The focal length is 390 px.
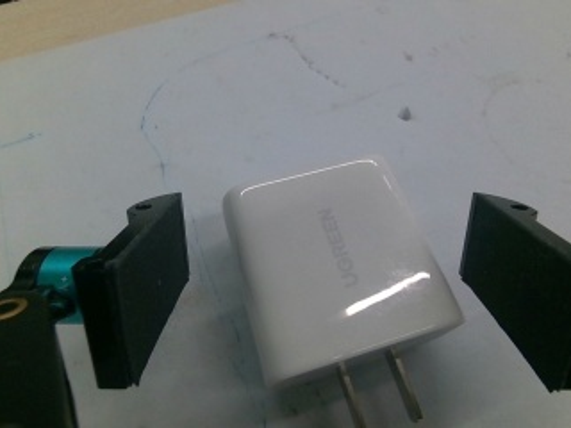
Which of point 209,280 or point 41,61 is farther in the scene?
point 41,61

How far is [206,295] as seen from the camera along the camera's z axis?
11.5 centimetres

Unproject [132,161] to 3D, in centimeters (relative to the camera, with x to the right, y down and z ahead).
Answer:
(-5.4, -1.9, 13.9)

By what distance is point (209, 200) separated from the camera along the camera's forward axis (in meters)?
0.130

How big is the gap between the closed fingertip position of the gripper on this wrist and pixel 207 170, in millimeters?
50

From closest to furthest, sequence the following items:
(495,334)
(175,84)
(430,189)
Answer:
1. (495,334)
2. (430,189)
3. (175,84)

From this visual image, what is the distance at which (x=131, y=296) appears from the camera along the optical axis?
2.73 inches

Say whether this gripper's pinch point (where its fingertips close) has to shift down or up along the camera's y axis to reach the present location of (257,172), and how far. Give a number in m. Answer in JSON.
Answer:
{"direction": "up", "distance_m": 0.022}

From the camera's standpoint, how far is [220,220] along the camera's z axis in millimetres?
127

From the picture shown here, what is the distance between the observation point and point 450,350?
4.22 inches

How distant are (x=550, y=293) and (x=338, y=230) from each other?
0.044 meters

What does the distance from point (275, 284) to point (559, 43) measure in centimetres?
17.4

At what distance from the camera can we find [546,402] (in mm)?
101

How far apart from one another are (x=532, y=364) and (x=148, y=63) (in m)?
0.166

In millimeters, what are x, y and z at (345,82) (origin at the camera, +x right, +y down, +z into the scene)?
(24, -53, 157)

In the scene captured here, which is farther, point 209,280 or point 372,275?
point 209,280

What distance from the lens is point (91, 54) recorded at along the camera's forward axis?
165mm

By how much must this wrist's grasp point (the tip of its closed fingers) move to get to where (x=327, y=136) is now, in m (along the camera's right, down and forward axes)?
(0.004, -0.036, 0.030)

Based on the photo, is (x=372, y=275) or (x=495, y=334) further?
(x=495, y=334)

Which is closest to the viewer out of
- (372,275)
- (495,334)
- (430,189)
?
(372,275)

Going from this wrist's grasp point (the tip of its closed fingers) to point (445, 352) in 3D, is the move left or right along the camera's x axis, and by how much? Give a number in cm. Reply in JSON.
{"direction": "right", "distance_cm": 3.3}

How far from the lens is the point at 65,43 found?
0.170 metres

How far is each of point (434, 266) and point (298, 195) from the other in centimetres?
3.7

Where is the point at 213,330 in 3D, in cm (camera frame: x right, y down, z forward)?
(-2.0, 3.3, 11.0)

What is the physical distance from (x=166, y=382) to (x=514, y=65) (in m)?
0.178

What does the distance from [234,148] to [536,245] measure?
10.0cm

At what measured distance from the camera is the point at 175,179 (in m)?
0.135
